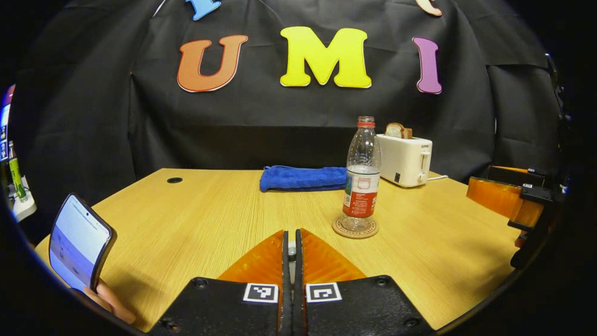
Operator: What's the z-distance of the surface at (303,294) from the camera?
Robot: 2.9 inches
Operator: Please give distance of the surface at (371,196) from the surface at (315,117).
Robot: 17.7 inches
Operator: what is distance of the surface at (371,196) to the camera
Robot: 11.8 inches
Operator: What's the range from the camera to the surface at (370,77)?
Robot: 24.6 inches
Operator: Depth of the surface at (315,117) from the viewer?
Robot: 26.1 inches
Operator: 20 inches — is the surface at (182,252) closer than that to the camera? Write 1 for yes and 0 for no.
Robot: 1
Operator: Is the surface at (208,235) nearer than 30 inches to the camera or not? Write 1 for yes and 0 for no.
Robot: 1
